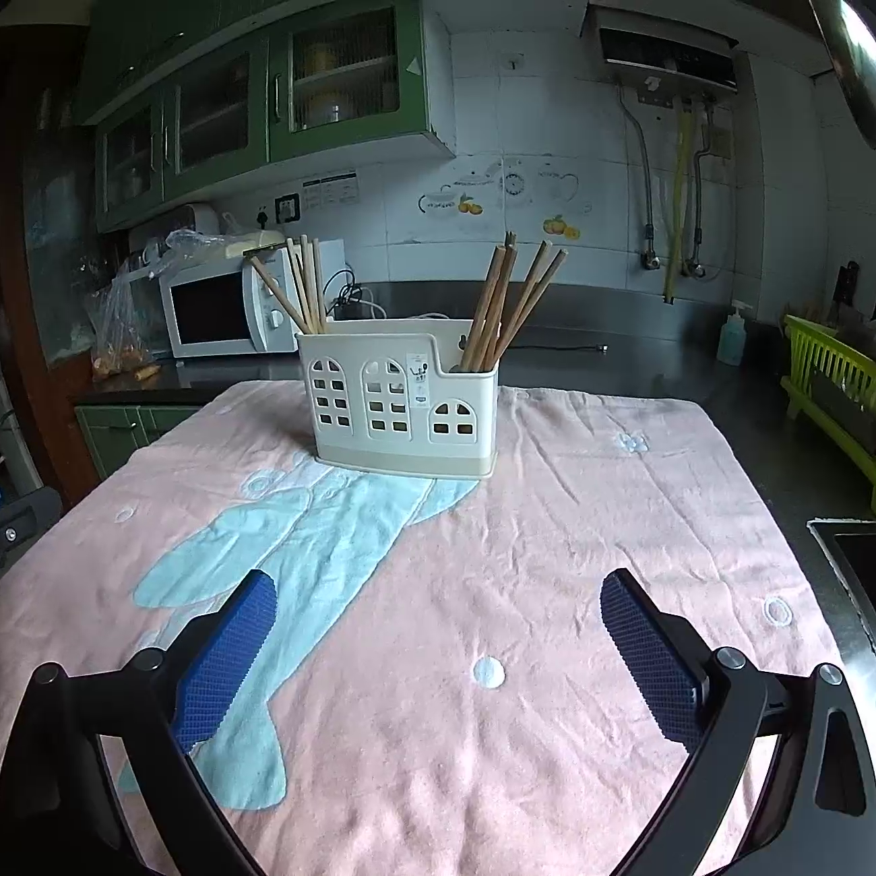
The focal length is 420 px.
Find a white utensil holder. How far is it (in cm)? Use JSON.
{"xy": [389, 409], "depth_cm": 38.4}
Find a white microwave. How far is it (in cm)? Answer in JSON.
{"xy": [221, 308], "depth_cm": 85.9}
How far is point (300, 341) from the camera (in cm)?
37.7
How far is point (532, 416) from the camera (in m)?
0.52
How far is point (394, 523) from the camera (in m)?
0.35
